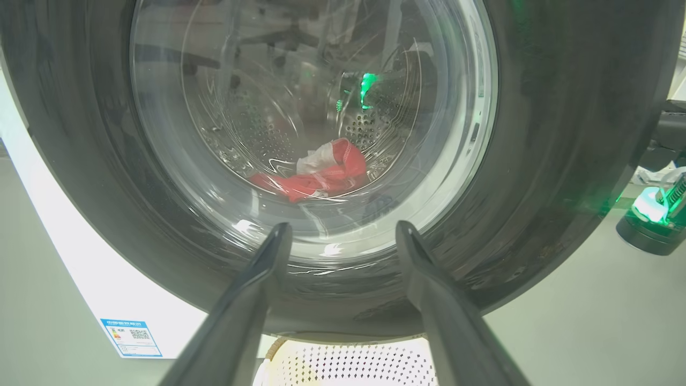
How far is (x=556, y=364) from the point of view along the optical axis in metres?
0.595

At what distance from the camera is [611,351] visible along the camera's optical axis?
0.638m

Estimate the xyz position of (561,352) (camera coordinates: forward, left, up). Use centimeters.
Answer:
(62.3, -54.1, -36.7)

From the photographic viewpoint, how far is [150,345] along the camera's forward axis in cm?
50.1

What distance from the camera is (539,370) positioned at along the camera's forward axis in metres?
0.577

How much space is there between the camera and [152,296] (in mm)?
419

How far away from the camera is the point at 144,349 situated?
0.507m

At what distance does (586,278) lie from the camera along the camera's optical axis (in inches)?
34.70

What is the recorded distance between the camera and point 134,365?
0.472 m

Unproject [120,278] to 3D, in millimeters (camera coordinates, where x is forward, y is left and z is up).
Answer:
(395, 350, -115)

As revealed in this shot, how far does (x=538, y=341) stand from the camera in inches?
25.35

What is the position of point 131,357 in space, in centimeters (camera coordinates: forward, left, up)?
(48.5, 41.3, -29.7)
